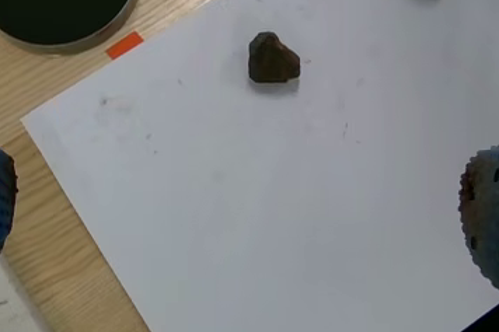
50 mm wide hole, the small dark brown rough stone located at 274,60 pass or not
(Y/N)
Y
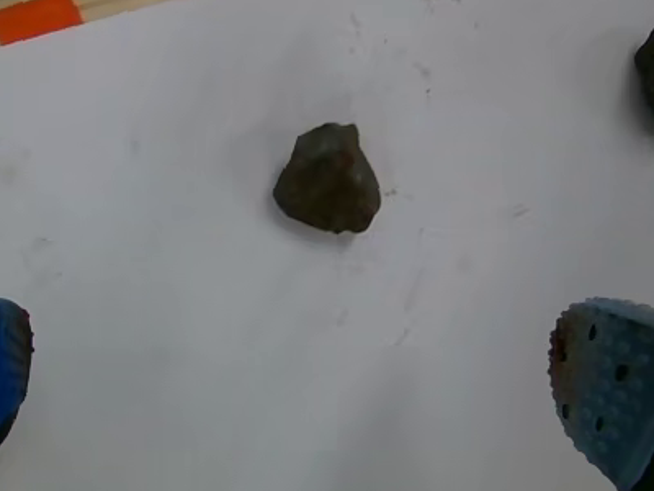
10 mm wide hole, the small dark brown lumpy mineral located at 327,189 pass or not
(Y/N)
N
